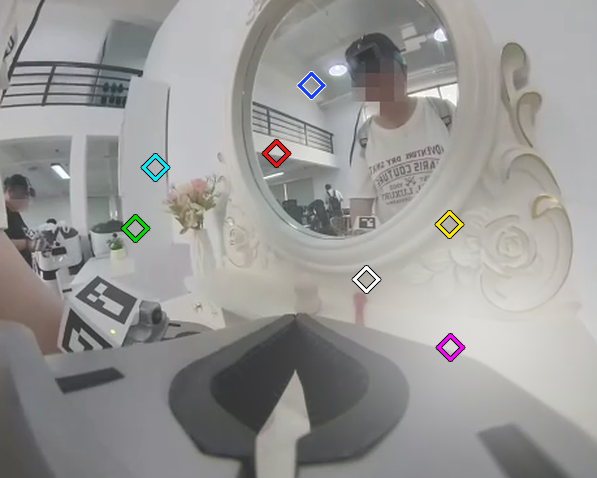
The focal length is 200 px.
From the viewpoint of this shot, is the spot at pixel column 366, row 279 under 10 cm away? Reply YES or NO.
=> NO.
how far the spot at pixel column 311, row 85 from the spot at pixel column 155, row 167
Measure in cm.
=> 106.0 cm.
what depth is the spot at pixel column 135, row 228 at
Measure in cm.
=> 89.4 cm.
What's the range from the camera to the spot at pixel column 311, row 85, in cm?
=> 32.7 cm.
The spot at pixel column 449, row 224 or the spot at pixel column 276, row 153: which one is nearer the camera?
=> The spot at pixel column 449, row 224.
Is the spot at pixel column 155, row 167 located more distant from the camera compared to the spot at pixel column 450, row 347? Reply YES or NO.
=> YES.
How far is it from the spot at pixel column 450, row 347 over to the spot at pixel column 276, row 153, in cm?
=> 47.0 cm.
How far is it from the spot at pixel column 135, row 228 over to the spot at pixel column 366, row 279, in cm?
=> 116.6 cm.
